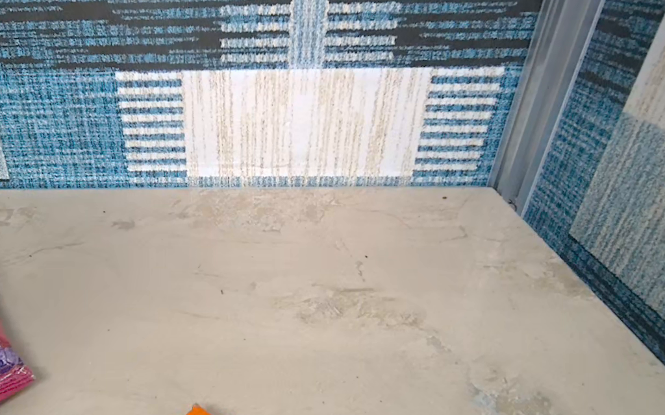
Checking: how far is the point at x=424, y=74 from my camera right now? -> about 49.2 cm
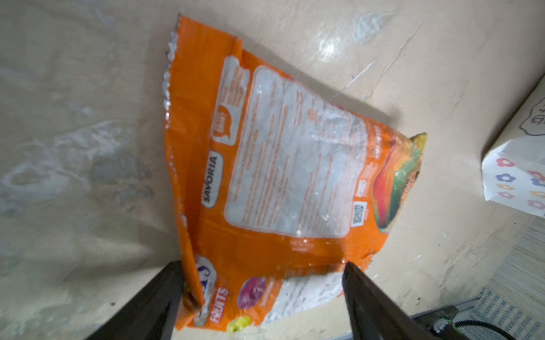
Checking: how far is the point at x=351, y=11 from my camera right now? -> about 9.4 cm
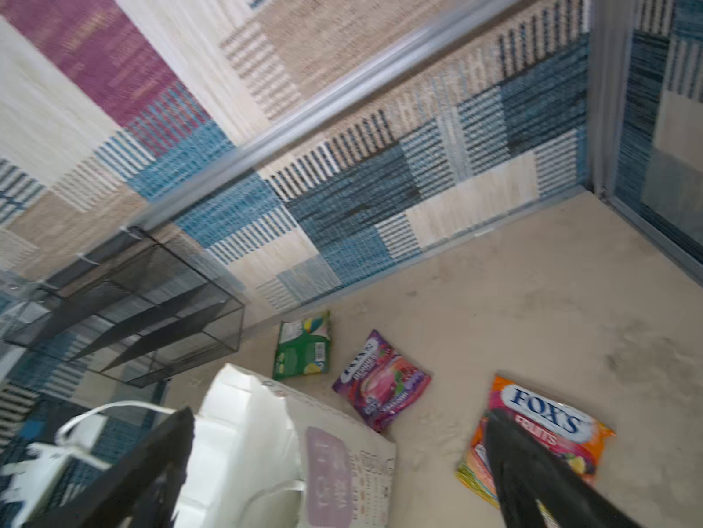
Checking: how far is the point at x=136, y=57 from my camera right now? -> about 40.2 cm
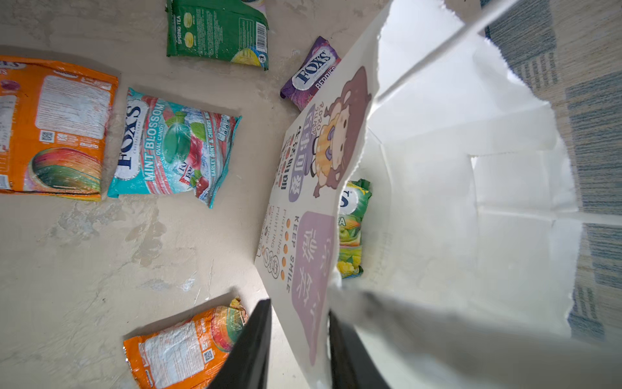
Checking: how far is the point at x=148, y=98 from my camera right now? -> about 28.4 cm
